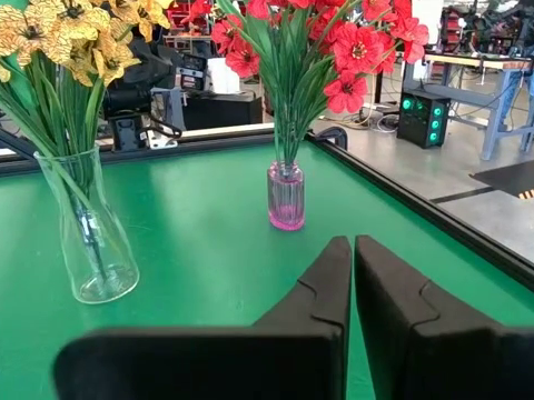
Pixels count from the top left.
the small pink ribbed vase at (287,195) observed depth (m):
0.433
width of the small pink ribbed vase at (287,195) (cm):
4.4
